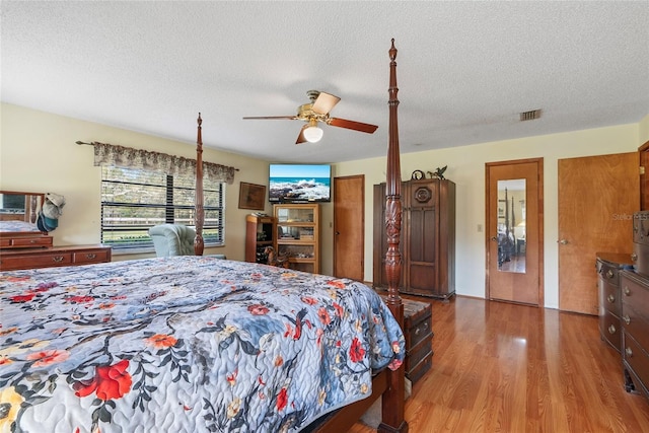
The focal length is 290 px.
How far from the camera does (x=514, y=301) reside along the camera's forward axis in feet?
12.9

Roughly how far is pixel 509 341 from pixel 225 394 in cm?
284

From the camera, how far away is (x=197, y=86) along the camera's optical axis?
2.47 metres

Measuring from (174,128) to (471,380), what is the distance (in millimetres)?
3902

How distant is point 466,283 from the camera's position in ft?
14.1

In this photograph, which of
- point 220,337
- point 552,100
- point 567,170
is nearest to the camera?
point 220,337

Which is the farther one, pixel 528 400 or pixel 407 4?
pixel 528 400

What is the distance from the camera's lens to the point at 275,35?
179 cm

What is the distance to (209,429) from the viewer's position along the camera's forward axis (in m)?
0.74

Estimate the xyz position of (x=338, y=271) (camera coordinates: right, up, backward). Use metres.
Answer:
(0.26, -1.04, -5.59)

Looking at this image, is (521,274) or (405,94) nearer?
(405,94)

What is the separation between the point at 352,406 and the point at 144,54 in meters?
2.46

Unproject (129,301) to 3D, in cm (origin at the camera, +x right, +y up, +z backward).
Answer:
(-75, -33, -112)

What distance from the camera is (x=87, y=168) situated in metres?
3.36

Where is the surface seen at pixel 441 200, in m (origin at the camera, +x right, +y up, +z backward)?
(1.61, 0.22, -4.05)

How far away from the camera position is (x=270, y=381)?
2.96 ft

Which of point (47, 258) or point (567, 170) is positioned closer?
point (47, 258)

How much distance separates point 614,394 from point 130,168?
4.97 meters

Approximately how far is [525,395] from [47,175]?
15.2ft

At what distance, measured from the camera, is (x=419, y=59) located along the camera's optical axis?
6.68 feet

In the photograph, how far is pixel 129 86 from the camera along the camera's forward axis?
2.47 metres

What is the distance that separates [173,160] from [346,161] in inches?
113

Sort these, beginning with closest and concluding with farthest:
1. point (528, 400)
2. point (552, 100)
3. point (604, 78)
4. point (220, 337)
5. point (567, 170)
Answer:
point (220, 337) < point (528, 400) < point (604, 78) < point (552, 100) < point (567, 170)
